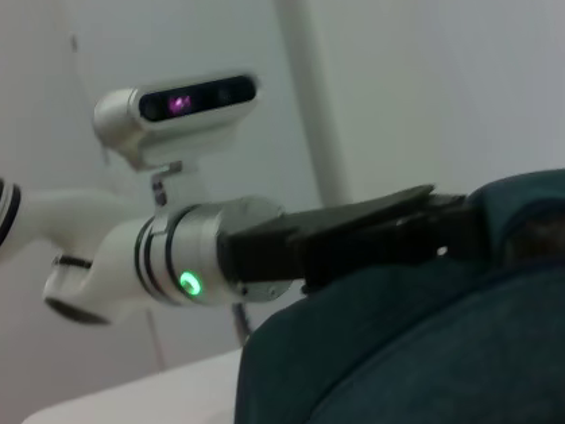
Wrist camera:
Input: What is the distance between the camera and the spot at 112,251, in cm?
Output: Its depth is about 47.3 cm.
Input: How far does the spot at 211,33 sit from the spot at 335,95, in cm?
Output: 22.3 cm
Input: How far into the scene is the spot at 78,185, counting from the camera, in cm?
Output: About 130.7 cm from the camera.
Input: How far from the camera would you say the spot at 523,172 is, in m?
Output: Somewhere near 0.872 m.
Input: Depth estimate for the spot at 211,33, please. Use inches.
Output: Depth: 51.3 in.
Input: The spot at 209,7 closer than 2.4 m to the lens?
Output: Yes
